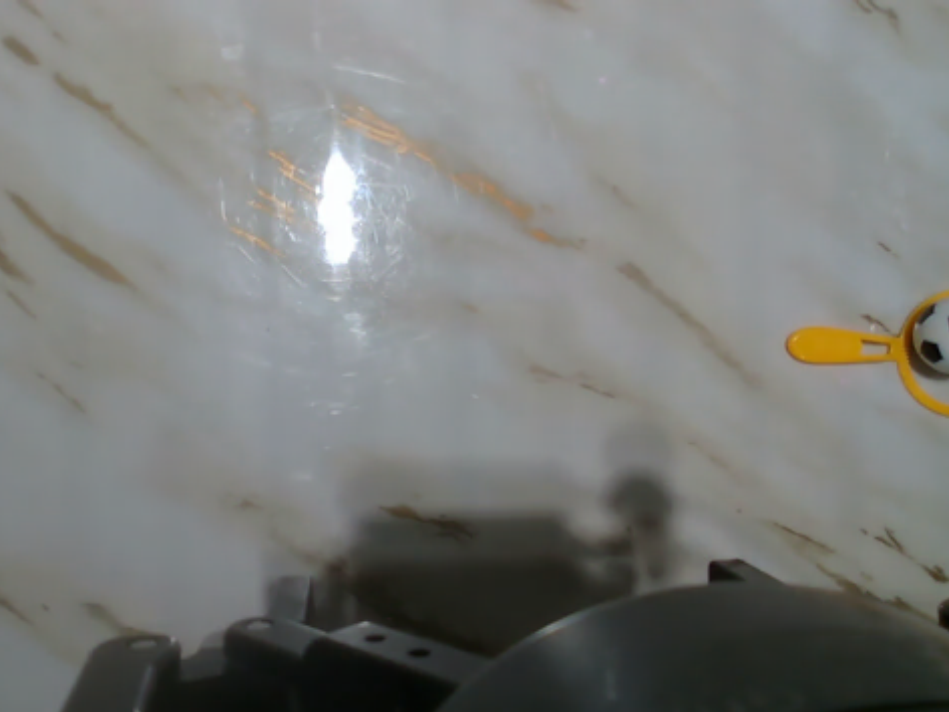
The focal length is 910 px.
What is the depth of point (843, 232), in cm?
42.3
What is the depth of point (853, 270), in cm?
42.4
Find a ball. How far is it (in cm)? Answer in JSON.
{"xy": [943, 334], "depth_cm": 39.7}
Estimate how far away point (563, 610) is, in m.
0.43
